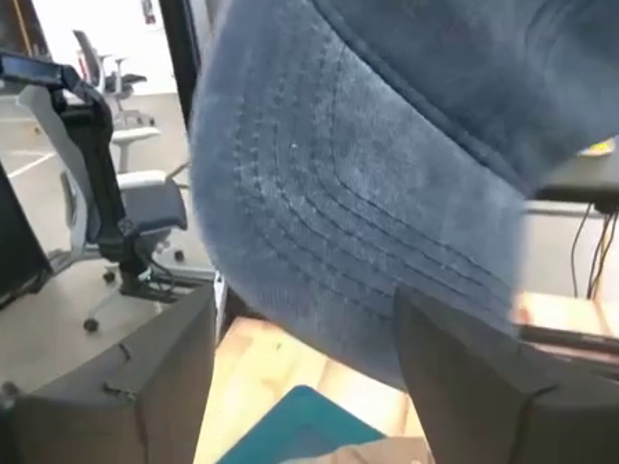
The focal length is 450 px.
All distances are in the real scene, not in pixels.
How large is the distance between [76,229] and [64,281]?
83.1 centimetres

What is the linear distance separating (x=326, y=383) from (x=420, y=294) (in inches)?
26.14

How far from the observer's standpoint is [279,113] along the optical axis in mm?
108

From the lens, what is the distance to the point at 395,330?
10.8 cm

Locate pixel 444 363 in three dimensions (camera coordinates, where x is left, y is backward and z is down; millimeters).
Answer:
(-25, -85, 24)

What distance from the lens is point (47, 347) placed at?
2.05 m

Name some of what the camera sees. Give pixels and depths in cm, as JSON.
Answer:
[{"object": "brim", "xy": [353, 240], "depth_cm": 11.8}]

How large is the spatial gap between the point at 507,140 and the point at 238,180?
0.09 meters

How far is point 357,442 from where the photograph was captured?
1.889 feet

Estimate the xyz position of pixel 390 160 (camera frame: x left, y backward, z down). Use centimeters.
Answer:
(-2.2, -12.5, -1.9)

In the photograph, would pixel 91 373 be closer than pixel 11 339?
Yes

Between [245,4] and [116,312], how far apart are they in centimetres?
239.5

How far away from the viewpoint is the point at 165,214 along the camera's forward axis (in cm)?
197.2

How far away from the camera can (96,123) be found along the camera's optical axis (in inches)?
29.59

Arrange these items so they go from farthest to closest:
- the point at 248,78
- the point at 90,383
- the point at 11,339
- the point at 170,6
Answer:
the point at 11,339 → the point at 170,6 → the point at 248,78 → the point at 90,383

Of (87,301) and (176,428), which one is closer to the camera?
(176,428)

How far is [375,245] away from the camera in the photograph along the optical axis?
0.394ft

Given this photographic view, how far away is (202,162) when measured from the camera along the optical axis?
0.331 feet
